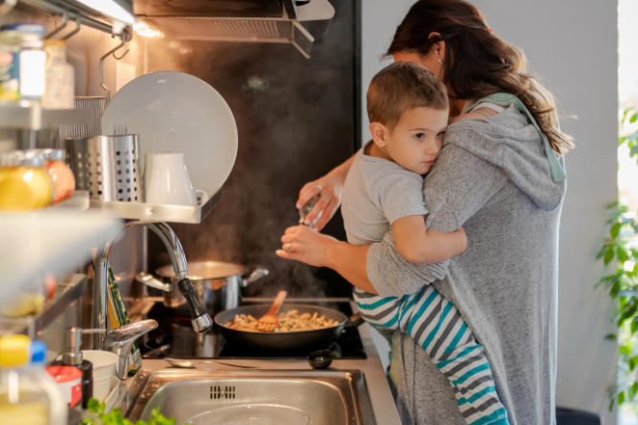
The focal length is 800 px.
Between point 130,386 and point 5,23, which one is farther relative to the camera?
point 130,386

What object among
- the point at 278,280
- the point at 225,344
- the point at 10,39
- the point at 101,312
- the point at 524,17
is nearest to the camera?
the point at 10,39

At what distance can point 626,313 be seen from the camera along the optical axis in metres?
3.00

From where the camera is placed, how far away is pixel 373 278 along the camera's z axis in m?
1.62

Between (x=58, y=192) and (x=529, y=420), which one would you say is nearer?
(x=58, y=192)

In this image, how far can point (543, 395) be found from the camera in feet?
5.65

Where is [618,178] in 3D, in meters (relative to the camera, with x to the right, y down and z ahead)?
(1.15, -0.13, 3.15)

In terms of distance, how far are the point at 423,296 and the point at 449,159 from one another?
0.94 feet

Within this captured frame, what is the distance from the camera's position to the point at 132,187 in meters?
1.57

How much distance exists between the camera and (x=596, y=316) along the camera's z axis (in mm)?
3176

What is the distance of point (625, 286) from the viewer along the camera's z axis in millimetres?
3098

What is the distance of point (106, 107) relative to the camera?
6.04ft

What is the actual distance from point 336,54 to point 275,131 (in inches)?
12.4

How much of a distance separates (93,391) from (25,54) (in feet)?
1.97

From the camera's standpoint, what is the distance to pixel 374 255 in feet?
5.35

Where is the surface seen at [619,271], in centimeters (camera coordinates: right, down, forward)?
(112, 22, 304)

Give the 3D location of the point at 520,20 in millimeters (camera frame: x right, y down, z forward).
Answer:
(769, -732, 3116)

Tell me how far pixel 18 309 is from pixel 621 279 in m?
2.60

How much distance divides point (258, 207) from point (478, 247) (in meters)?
1.14

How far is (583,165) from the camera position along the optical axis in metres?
3.15

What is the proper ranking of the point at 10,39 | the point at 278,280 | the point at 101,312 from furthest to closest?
the point at 278,280 > the point at 101,312 > the point at 10,39

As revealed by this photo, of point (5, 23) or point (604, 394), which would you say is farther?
point (604, 394)

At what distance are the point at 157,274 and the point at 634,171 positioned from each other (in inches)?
86.8
